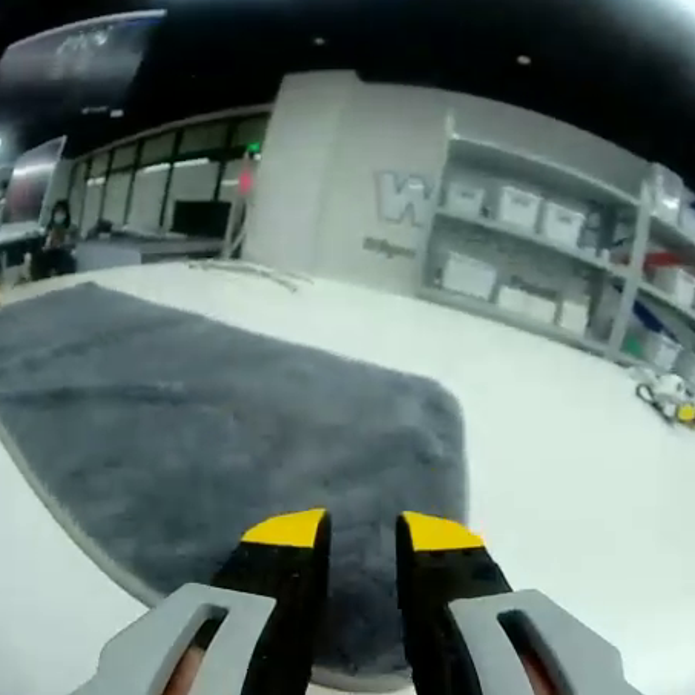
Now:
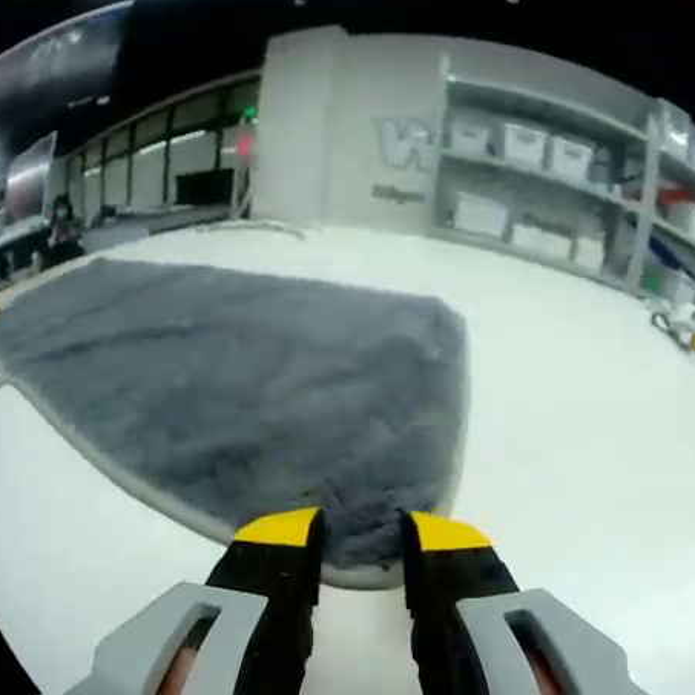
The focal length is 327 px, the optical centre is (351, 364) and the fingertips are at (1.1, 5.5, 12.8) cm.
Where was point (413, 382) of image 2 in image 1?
[416, 479]
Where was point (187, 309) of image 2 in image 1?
[178, 366]
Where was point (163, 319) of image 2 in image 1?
[153, 378]
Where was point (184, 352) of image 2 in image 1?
[177, 423]
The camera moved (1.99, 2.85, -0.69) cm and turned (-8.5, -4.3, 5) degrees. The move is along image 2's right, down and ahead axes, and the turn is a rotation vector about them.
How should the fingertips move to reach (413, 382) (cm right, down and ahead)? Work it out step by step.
In image 1: (416, 479)
Lens distortion: too large to triangulate
Depth by eye ~ 20.7 cm
Right of the camera = (x - centre x) * depth / focal length = (413 - 351) * 20.7 / 327 = 3.9 cm
Down from the camera = (y - centre y) * depth / focal length = (382 - 364) * 20.7 / 327 = 1.1 cm
Offset = (right, down, depth) - fingertips = (3.9, 1.1, 20.7) - (1.1, 5.5, 12.8) = (2.8, -4.4, 7.9) cm
Would closing now pinch that exact spot? no
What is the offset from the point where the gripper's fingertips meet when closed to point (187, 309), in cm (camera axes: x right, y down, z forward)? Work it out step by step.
In image 1: (178, 366)
Lens distortion: too large to triangulate
Depth by eye ~ 29.3 cm
Right of the camera ~ -16.3 cm
Down from the camera ~ -5.5 cm
Offset = (right, down, depth) - fingertips = (-16.3, -5.5, 29.3) - (1.1, 5.5, 12.8) = (-17.4, -11.0, 16.5) cm
Would closing now pinch that exact spot? no
